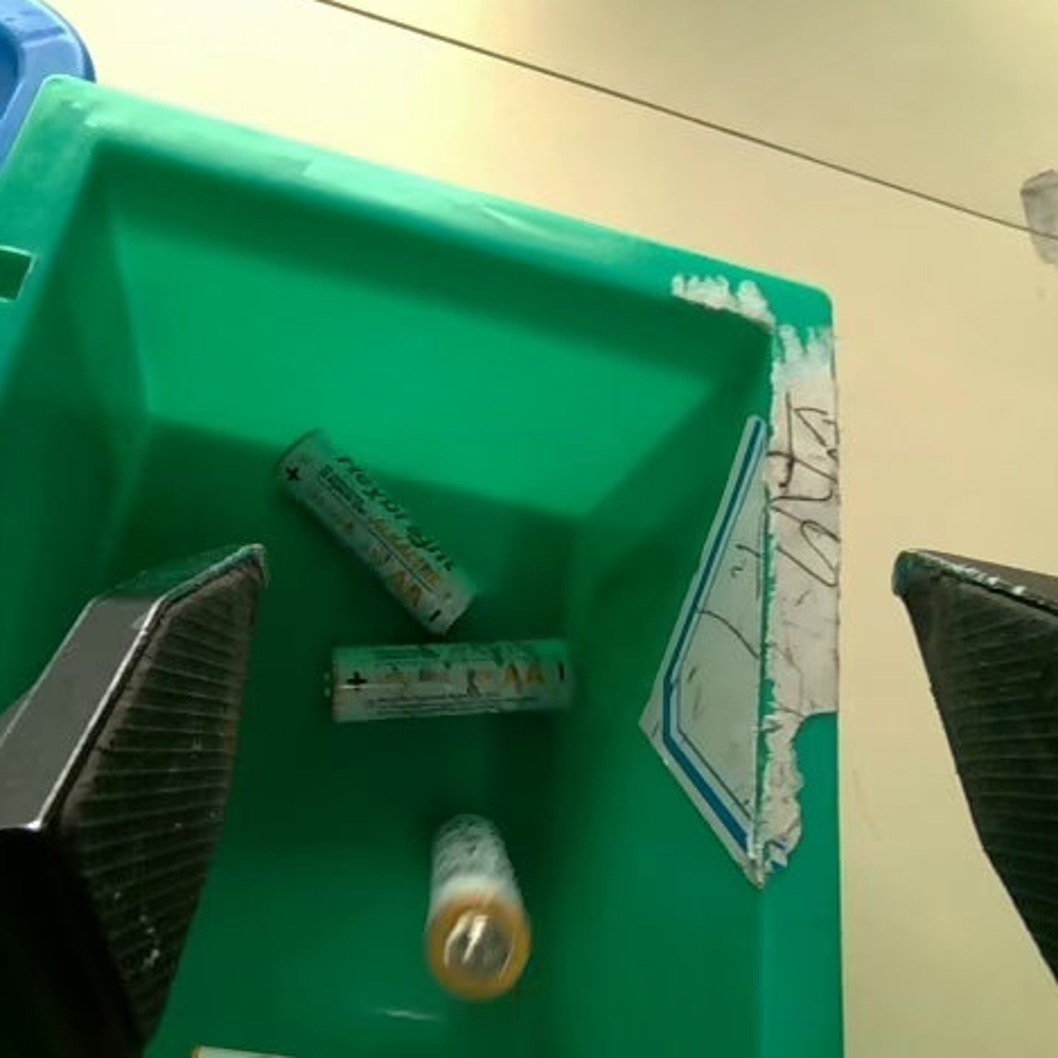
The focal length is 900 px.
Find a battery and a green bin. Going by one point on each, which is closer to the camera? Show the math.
Battery: at (321, 477), depth ≈ 18.7 cm
Green bin: at (598, 409), depth ≈ 16.6 cm
Compare the depths: 16.6 < 18.7
Answer: green bin
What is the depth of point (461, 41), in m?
0.262
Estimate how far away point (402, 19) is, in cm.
26.0
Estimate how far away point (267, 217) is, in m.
0.134
